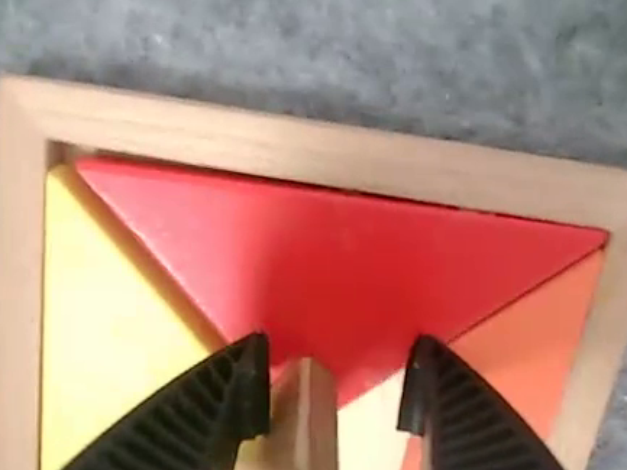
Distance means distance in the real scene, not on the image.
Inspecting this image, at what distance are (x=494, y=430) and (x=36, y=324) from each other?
89 millimetres

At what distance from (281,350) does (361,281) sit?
2.2cm

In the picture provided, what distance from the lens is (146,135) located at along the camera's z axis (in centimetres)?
11.8

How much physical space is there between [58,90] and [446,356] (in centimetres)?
8.4

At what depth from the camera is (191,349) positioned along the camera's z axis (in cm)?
12.8

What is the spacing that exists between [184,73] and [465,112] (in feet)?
0.173

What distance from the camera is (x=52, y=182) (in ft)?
0.401

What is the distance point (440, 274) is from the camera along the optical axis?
12.2cm

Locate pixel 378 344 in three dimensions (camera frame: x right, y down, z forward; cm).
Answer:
(1.3, 2.2, 12.8)

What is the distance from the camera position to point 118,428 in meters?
0.097

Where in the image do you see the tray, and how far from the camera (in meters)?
(322, 155), 0.117 meters

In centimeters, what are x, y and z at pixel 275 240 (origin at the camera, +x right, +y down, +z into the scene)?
(-0.7, 0.1, 12.2)

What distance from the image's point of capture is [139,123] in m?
0.117

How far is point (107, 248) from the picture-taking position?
124mm

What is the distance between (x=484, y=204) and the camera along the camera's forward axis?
0.387 feet
